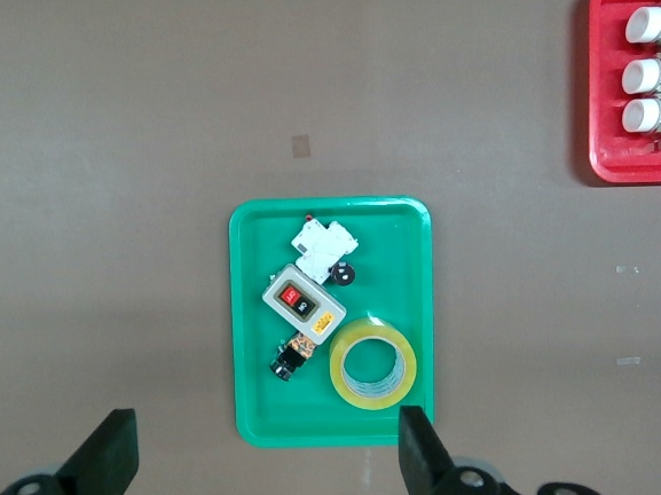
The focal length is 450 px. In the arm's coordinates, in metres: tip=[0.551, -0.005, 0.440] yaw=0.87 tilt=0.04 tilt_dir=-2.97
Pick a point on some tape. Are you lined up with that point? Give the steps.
Tape: pixel (379, 394)
Where the gripper would land: (300, 277)
Offset right in the image ≈ 0.100 m
Offset up in the image ≈ -0.158 m
Image right, in the arm's axes = (cos(yaw), sin(yaw)) = (cos(0.87), sin(0.87)) = (0.645, 0.764)
Image up, in the arm's axes = (-sin(yaw), cos(yaw)) = (-0.764, 0.645)
Move = offset right * image right + offset up * image up = 0.100 * (0.645, 0.764) + (-0.158) * (-0.764, 0.645) = (0.185, -0.026) m
Target = tip + move = (0.551, -0.005) + (0.185, -0.026) = (0.736, -0.031) m
Length of the move = sqrt(0.185^2 + (-0.026)^2) = 0.187 m
Lined up (within 0.02 m)? 0.187 >= 0.02, so no
